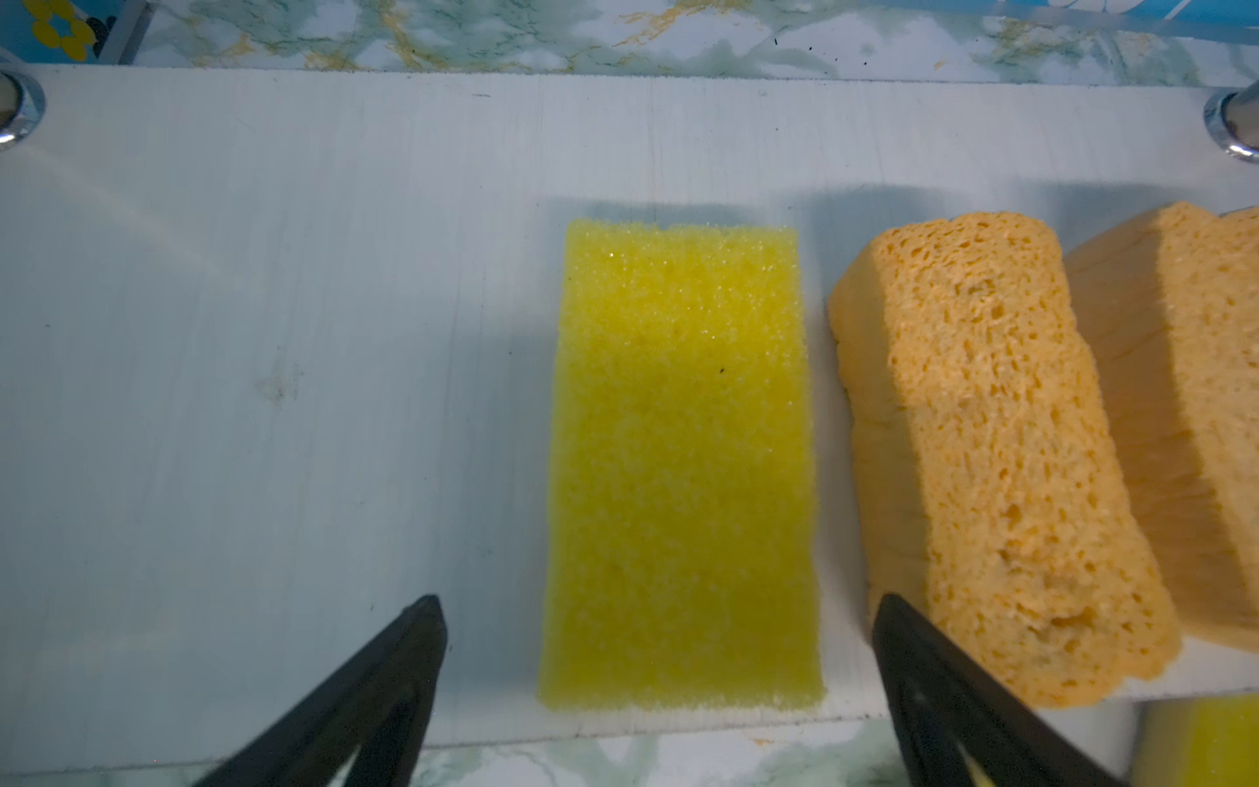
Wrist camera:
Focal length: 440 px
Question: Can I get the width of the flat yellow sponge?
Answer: approximately 6.8 centimetres

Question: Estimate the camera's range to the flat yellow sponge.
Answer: approximately 11.2 centimetres

